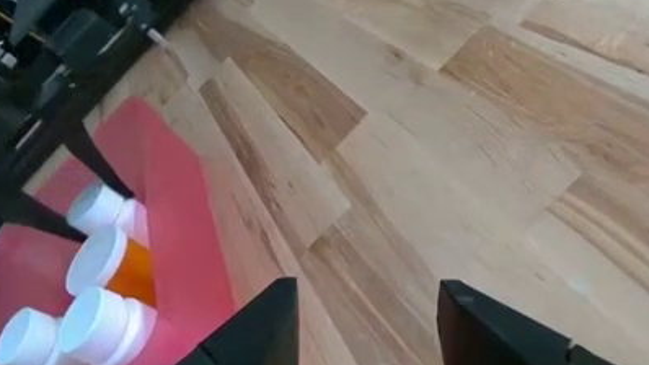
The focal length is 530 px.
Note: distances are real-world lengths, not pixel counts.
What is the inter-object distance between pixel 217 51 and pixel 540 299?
0.433 meters

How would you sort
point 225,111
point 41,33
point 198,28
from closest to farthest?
point 225,111
point 198,28
point 41,33

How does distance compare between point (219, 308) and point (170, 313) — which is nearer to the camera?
point (170, 313)

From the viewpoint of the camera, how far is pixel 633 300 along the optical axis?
181 mm

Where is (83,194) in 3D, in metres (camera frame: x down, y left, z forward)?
(0.008, 0.160, 0.348)

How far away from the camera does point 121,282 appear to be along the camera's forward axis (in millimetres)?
291

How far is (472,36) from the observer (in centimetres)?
31.2

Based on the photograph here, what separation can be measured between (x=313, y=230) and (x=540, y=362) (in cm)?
24.1

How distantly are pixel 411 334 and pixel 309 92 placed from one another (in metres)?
0.216

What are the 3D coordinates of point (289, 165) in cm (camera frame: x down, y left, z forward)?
(-1.1, 2.3, 35.5)

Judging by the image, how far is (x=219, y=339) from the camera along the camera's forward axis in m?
0.076

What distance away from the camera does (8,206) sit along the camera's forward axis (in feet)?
1.003

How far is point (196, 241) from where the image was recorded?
32.0cm

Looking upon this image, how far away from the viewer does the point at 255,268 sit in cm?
31.9

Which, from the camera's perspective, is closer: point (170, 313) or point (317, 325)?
point (170, 313)

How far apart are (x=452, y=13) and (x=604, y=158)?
15.6 cm

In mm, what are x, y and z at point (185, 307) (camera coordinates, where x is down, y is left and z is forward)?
(61, 68, 255)

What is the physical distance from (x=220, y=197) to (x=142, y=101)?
0.333 feet

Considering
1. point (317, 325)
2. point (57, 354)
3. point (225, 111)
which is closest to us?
point (317, 325)

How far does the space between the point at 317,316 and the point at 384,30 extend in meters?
0.211

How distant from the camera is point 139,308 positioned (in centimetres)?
27.6

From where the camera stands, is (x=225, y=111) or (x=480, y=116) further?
(x=225, y=111)

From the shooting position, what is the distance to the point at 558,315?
0.638 ft
